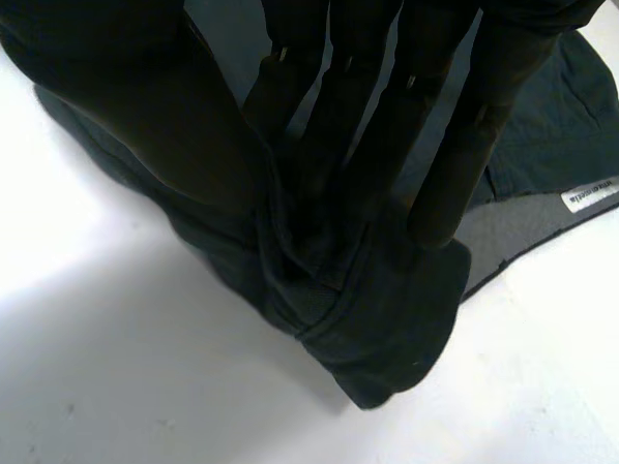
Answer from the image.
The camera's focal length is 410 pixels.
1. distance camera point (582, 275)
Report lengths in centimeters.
28.3
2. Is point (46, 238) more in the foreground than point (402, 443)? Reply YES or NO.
YES
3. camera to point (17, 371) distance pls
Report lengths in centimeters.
13.8
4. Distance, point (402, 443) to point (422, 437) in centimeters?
1.2
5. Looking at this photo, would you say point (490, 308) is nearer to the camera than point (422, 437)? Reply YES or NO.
NO
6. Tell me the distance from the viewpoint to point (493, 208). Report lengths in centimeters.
27.2
